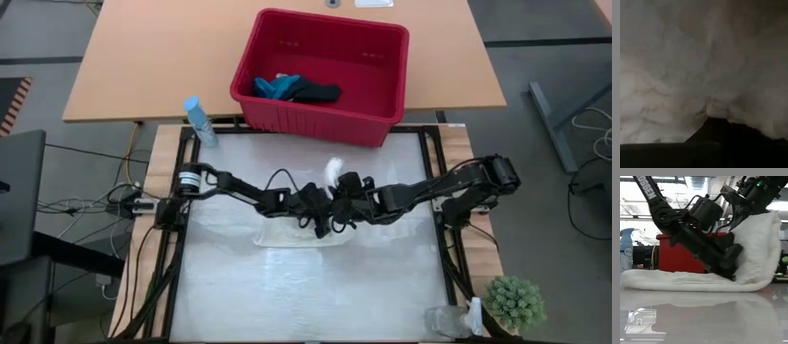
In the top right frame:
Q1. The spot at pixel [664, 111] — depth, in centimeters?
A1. Close to 10.7 centimeters.

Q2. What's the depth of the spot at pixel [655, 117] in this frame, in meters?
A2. It's roughly 0.107 meters from the lens.

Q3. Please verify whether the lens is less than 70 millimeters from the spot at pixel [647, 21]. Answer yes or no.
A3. no

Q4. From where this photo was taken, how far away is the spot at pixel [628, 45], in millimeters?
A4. I'd say 120 millimeters.

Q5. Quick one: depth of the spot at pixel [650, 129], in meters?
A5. Somewhere near 0.109 meters.

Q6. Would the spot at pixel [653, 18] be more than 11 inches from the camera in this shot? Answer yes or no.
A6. no

